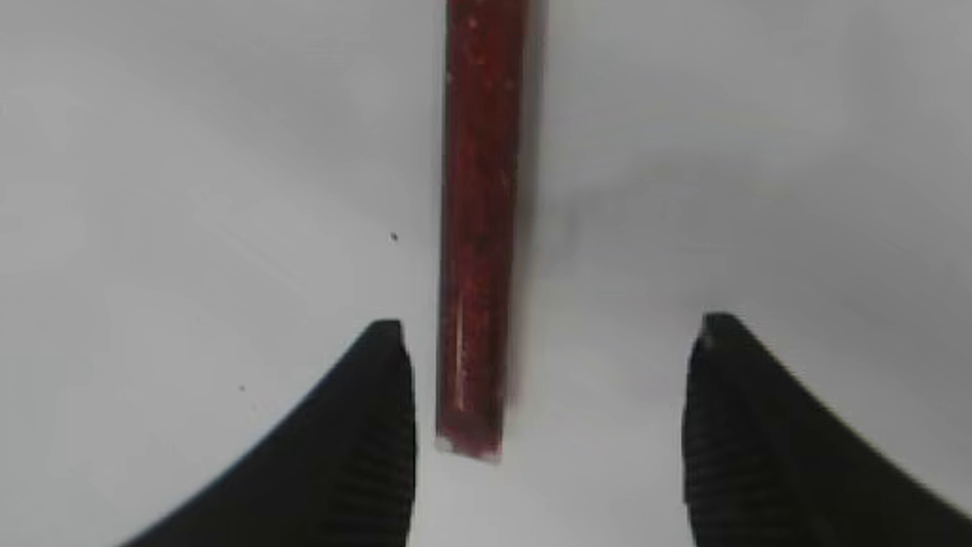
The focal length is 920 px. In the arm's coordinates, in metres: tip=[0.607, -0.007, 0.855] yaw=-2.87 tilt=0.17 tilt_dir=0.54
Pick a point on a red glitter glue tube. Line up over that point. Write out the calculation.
Red glitter glue tube: at (478, 110)
Going straight down, the gripper lands at: (590, 136)
Gap right in the picture ≈ -0.018 m
Gap up in the picture ≈ 0.010 m
Picture right, in the arm's axes = (cos(yaw), sin(yaw)) = (cos(-2.87), sin(-2.87)) = (-0.963, -0.268)
Picture up, in the arm's axes = (-sin(yaw), cos(yaw)) = (0.268, -0.963)
Move = gap right * picture right + gap up * picture up = -0.018 * (-0.963, -0.268) + 0.010 * (0.268, -0.963) = (0.020, -0.005) m
Goal = tip + move = (0.607, -0.007) + (0.020, -0.005) = (0.627, -0.012) m
Distance to move = sqrt(0.020^2 + (-0.005)^2) = 0.021 m
Already lined up (within 0.02 m)? 0.021 >= 0.02, so no
